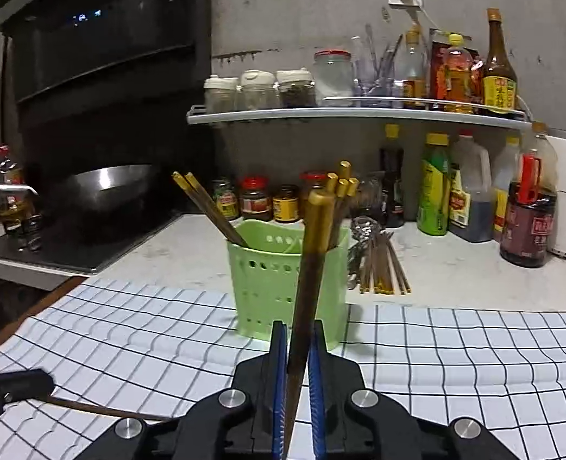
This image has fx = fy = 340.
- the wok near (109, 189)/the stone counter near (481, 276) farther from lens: wok
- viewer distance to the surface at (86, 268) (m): 0.62
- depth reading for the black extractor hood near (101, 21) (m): 0.77
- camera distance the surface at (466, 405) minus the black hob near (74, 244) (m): -0.49
